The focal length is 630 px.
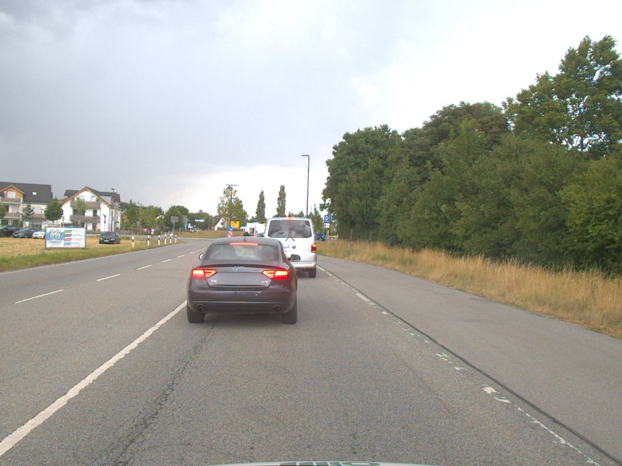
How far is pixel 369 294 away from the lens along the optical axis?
52.1ft

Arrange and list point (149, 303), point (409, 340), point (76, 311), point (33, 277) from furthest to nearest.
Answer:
point (33, 277)
point (149, 303)
point (76, 311)
point (409, 340)

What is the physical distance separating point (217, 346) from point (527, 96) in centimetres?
3421

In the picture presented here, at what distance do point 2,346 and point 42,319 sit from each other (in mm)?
2596

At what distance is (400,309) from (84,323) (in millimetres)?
6186

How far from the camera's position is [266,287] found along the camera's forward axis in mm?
9584

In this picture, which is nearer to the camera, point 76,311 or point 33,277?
point 76,311

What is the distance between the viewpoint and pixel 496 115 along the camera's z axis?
54.2 meters

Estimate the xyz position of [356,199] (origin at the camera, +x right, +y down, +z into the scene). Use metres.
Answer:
(4.04, -2.88, 56.24)

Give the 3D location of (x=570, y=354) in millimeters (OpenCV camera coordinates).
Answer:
(3534, 1584, 8643)

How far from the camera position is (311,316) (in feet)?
37.4

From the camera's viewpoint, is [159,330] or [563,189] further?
[563,189]

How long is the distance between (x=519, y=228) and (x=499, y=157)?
5.71 m

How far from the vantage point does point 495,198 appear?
101 feet

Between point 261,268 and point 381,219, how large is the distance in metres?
40.4

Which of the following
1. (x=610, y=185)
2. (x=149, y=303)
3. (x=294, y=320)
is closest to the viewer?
(x=294, y=320)

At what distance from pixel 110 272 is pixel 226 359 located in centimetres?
1653

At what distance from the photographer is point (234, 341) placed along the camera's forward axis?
28.7 feet

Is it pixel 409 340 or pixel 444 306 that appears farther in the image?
pixel 444 306

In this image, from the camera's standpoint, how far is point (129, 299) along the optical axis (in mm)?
13933

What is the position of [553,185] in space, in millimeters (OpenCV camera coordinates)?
(9848, -1856, 25756)

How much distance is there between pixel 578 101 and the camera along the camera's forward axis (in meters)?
36.2

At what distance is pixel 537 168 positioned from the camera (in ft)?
90.5
